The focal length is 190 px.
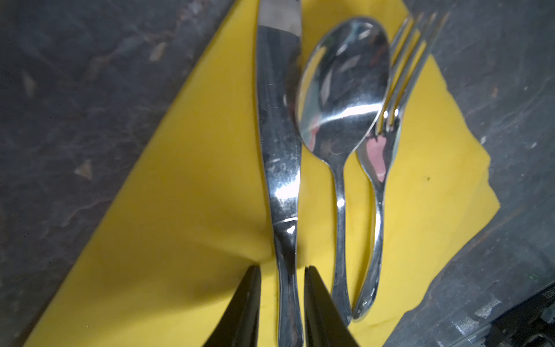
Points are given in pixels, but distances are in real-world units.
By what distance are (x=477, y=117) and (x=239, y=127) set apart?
125 mm

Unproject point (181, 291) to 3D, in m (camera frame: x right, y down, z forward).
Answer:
(-0.044, 0.052, 0.086)

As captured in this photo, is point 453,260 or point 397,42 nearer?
point 397,42

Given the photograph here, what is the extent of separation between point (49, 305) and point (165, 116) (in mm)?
82

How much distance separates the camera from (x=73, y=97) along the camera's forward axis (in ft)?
0.179

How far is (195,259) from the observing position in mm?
83

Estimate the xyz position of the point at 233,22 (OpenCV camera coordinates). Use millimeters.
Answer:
(-14, -41, 58)

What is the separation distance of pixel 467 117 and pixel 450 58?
35 millimetres

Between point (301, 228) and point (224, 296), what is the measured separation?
0.160 feet

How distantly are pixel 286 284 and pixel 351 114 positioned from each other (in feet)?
0.275

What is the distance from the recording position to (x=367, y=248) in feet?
0.364

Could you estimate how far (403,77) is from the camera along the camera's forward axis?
0.079 metres

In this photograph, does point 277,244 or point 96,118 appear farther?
point 277,244

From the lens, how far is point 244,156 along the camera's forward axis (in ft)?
0.239

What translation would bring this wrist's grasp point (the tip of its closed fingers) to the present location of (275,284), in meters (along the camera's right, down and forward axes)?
(-0.002, 0.006, 0.007)

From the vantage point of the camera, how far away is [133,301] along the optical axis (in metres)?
0.081

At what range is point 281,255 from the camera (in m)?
0.093

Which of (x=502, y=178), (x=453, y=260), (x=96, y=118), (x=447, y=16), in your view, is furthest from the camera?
(x=453, y=260)

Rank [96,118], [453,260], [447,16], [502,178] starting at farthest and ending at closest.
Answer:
[453,260] > [502,178] > [447,16] > [96,118]

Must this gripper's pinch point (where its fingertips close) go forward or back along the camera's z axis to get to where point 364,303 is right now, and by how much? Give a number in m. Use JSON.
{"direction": "forward", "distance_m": 0.033}

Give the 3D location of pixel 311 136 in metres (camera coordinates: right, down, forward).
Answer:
(0.011, -0.011, 0.071)

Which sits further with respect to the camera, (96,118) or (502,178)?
(502,178)

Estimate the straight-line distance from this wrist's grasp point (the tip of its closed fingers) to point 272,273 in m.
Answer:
0.005

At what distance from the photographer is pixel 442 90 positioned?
87 millimetres

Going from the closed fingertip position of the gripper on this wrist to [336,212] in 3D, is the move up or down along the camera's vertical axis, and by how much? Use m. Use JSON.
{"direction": "up", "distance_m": 0.030}

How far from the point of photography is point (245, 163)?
0.074 metres
